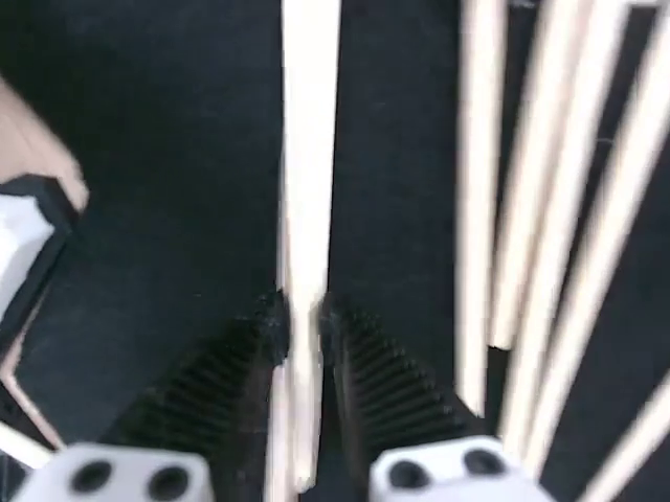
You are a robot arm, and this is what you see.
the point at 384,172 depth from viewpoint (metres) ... 0.111
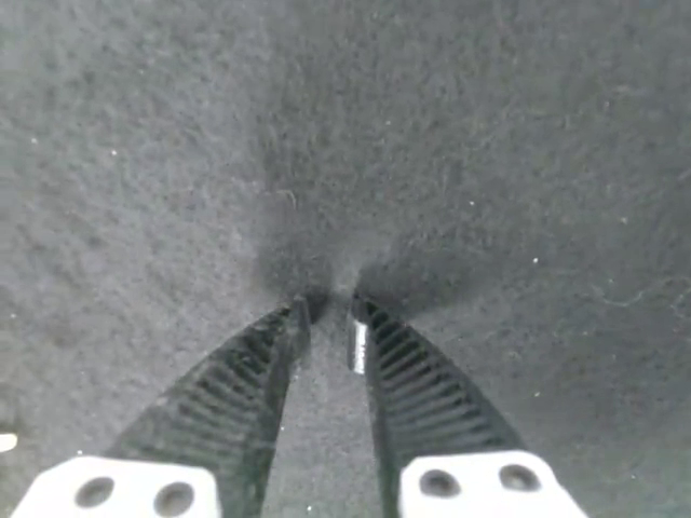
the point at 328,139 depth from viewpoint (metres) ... 0.103
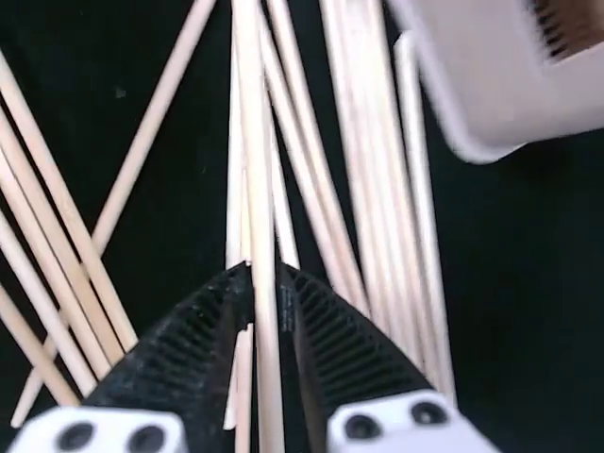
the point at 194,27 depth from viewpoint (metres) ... 0.163
